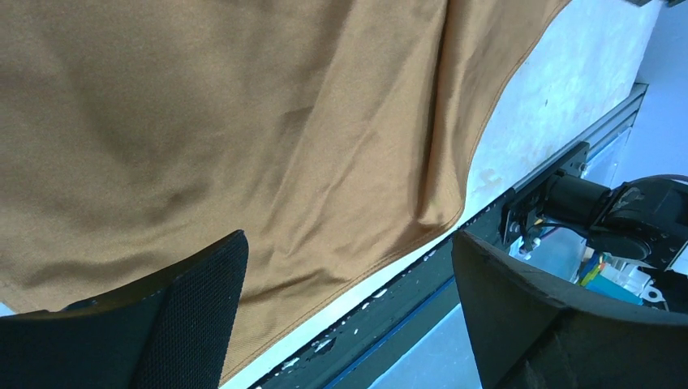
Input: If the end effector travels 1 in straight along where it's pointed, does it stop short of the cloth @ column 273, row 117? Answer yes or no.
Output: Yes
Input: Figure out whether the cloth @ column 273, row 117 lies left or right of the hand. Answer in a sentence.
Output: For alignment with the cloth @ column 273, row 117, the direction of travel is left.
